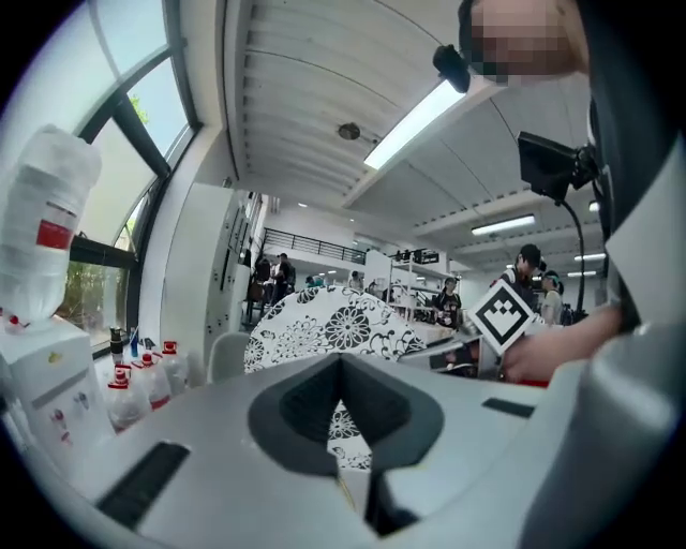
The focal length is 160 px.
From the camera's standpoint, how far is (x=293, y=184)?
248.7 cm

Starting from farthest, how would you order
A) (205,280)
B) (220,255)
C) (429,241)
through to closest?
(429,241), (220,255), (205,280)

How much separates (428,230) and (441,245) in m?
1.091

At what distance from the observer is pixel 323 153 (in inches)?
72.88

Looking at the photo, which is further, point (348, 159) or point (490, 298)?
point (348, 159)

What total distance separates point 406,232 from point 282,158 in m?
2.946

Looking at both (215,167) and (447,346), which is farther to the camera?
(215,167)

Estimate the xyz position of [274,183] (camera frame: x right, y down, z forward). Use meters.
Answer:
(-1.111, -1.530, 2.393)

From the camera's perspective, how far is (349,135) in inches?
46.77

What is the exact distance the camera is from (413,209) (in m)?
2.886

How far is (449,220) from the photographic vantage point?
2.811 metres

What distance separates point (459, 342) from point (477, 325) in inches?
1.34

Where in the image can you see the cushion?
(331,322)

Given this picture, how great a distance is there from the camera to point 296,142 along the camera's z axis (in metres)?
1.655

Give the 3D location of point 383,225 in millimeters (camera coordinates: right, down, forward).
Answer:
(892, -1054, 3311)

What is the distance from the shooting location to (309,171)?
2.220 m

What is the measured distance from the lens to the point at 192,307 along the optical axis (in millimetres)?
1002

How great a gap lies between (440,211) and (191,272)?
12.388ft
